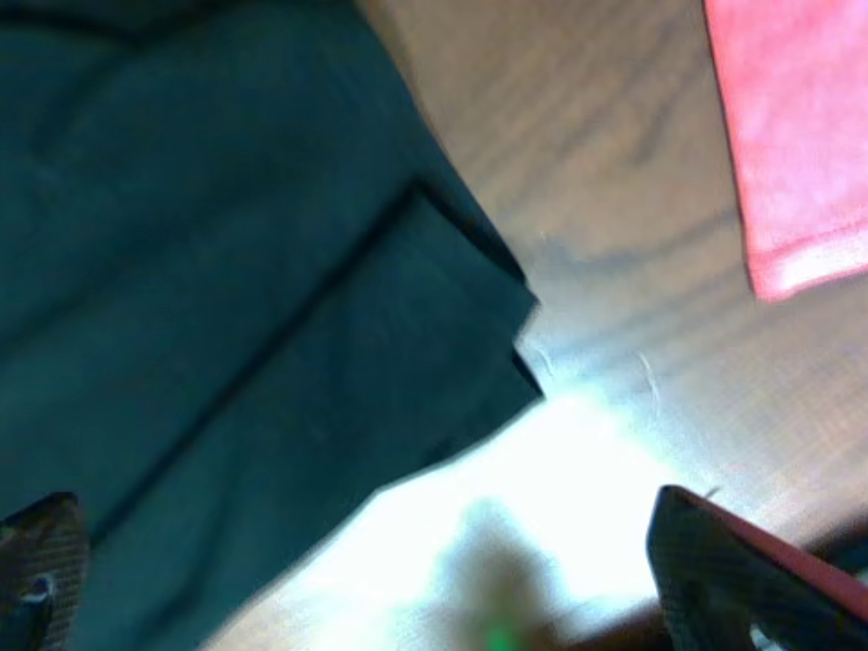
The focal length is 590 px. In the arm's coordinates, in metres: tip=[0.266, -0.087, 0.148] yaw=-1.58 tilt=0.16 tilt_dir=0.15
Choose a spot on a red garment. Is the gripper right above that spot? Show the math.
Red garment: at (830, 66)
Where the gripper would land: (374, 305)
Error right in the picture ~ 0.169 m
Error up in the picture ~ 0.095 m
Picture right, in the arm's axes = (cos(yaw), sin(yaw)) = (cos(-1.58), sin(-1.58)) = (-0.009, -1.000)
Picture up, in the arm's axes = (-sin(yaw), cos(yaw)) = (1.000, -0.009)
Move = error right * picture right + error up * picture up = 0.169 * (-0.009, -1.000) + 0.095 * (1.000, -0.009) = (0.093, -0.170) m
Goal = tip + move = (0.266, -0.087) + (0.093, -0.170) = (0.359, -0.257) m
Distance to move = sqrt(0.093**2 + (-0.170)**2) = 0.194 m
Lined up (within 0.02 m)? 0.194 >= 0.02, so no
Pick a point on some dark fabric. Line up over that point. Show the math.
Dark fabric: at (160, 297)
Where the gripper would land: (374, 305)
Error right in the picture ~ -0.093 m
Error up in the picture ~ 0.002 m
Picture right, in the arm's axes = (cos(yaw), sin(yaw)) = (cos(-1.58), sin(-1.58)) = (-0.009, -1.000)
Picture up, in the arm's axes = (-sin(yaw), cos(yaw)) = (1.000, -0.009)
Move = error right * picture right + error up * picture up = -0.093 * (-0.009, -1.000) + 0.002 * (1.000, -0.009) = (0.003, 0.093) m
Goal = tip + move = (0.266, -0.087) + (0.003, 0.093) = (0.269, 0.006) m
Distance to move = sqrt(0.003**2 + 0.093**2) = 0.093 m
Already lined up (within 0.02 m)? 0.093 >= 0.02, so no
